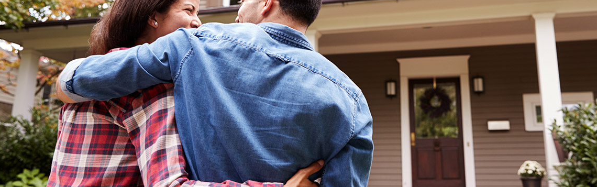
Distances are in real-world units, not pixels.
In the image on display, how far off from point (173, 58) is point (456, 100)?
25.6 feet

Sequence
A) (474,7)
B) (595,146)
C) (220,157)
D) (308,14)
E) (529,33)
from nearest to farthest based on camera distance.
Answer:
(220,157), (308,14), (595,146), (474,7), (529,33)

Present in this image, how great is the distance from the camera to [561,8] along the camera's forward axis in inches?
238

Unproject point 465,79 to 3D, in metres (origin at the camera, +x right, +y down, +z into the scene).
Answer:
(2.85, -0.23, 8.19)

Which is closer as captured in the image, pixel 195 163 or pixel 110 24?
pixel 195 163

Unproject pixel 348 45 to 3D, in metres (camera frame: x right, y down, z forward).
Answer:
(0.92, -0.87, 8.86)

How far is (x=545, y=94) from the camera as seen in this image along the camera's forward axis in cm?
580

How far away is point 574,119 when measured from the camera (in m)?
5.01

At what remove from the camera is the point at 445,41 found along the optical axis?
8267mm

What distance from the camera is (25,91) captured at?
8490 mm

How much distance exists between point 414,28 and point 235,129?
670 cm

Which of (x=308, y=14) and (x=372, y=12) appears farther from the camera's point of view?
(x=372, y=12)

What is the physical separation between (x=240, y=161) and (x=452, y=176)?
24.9 ft

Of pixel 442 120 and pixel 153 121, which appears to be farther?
pixel 442 120

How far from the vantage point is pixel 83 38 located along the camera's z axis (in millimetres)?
8251

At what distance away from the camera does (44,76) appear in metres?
13.5

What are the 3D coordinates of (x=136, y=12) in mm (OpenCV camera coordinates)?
(-448, -225, 1372)

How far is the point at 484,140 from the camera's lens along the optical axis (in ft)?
26.2

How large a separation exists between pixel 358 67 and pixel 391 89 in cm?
75

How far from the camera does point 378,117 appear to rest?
8593 millimetres

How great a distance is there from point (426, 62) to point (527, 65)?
5.46 feet

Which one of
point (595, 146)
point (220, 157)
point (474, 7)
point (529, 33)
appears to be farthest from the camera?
point (529, 33)

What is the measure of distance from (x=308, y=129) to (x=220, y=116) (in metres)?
0.19
